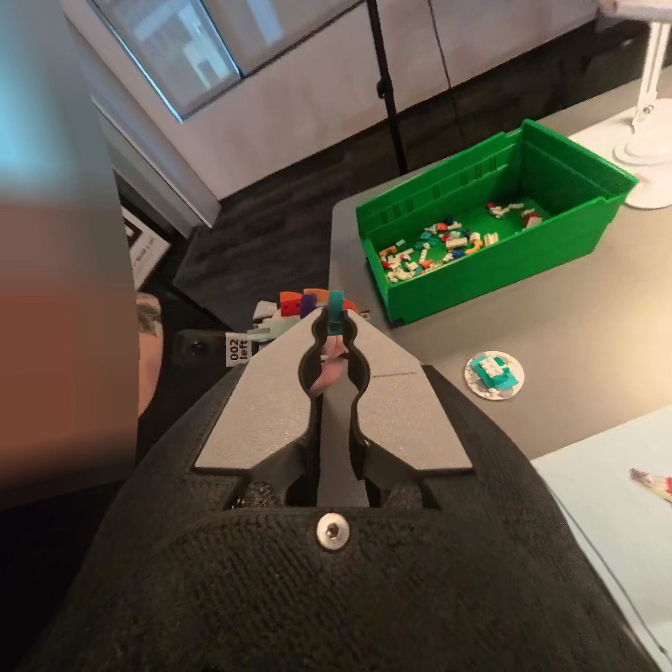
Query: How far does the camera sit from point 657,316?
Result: 31.3 cm from the camera.
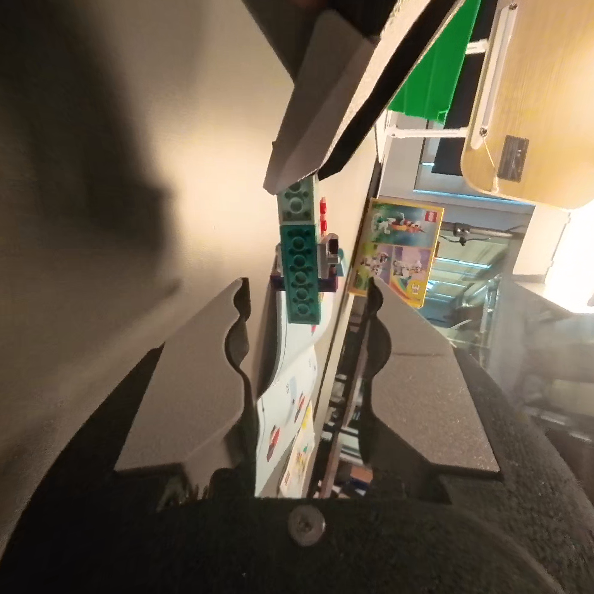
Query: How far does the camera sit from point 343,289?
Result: 55.3 cm from the camera.
